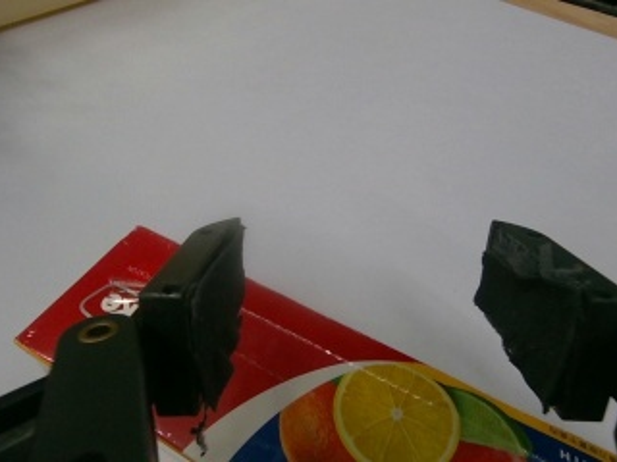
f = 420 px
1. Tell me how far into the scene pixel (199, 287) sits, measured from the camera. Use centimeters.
about 7.1cm
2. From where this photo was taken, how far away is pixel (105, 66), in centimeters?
about 32.5cm
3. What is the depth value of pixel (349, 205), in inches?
about 9.0in
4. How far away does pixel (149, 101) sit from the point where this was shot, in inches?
about 11.6in
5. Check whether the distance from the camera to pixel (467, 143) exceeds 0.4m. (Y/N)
N
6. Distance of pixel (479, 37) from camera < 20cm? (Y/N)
N
